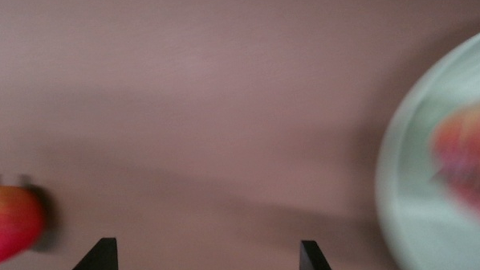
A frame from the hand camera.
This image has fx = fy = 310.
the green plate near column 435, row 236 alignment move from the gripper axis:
Right: 16.6 cm, then down: 2.6 cm
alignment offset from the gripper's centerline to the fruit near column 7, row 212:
Left: 20.9 cm, then down: 3.4 cm
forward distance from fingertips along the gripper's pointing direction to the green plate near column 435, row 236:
6.5 cm
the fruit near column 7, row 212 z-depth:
30.3 cm
